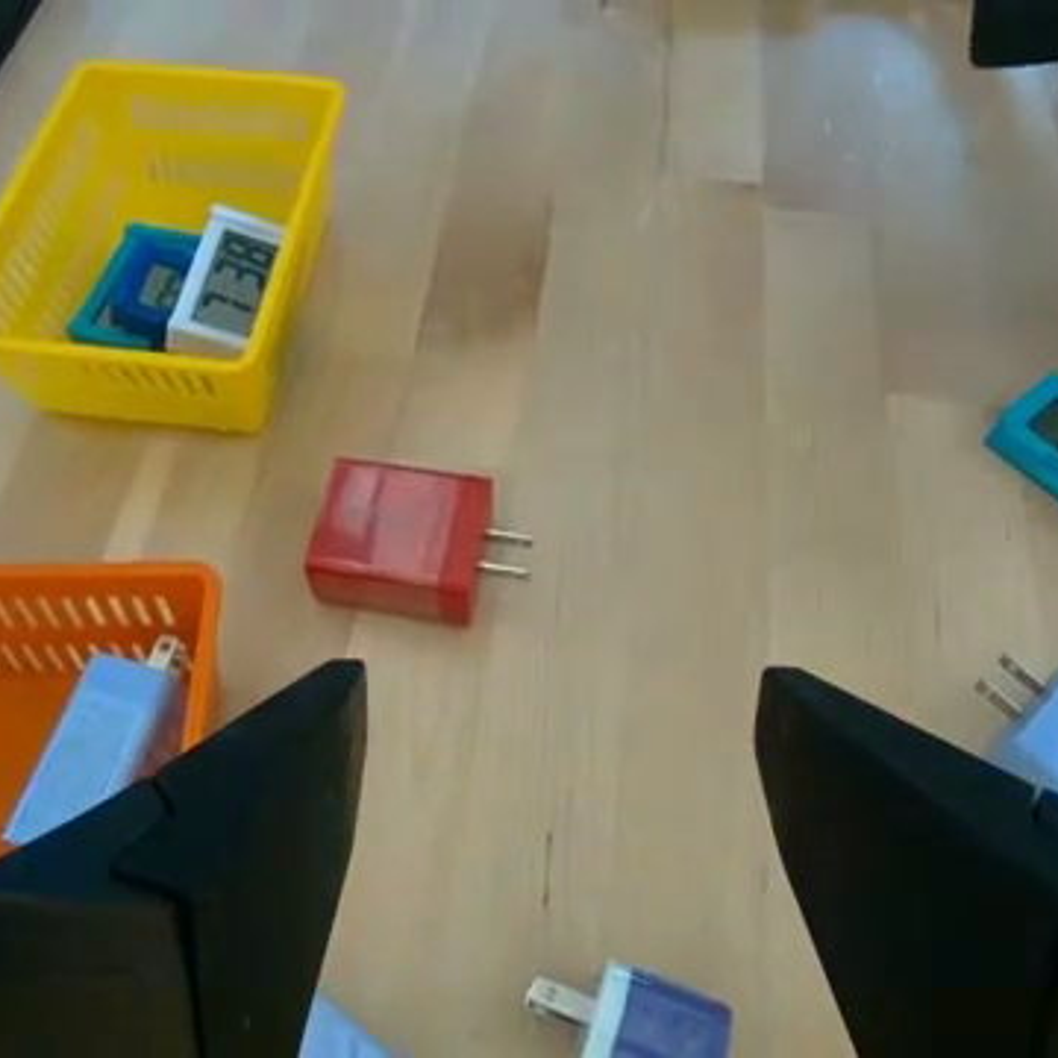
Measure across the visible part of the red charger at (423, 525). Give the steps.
Physical size ≈ 5.0 cm
Edge pixels: (408, 616), (433, 471)
Size in the image = √((433 - 408)² + (616 - 471)²) = 147 px
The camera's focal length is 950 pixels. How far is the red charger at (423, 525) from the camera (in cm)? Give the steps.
Depth = focal length · physical size / size in the image = 950 · 5.0 / 147 = 32.3 cm
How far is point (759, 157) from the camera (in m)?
0.443
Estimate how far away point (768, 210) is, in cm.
42.5
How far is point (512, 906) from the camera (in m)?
0.281
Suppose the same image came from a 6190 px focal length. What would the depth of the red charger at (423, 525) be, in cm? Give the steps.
Depth = focal length · physical size / size in the image = 6190 · 5.0 / 147 = 210.5 cm
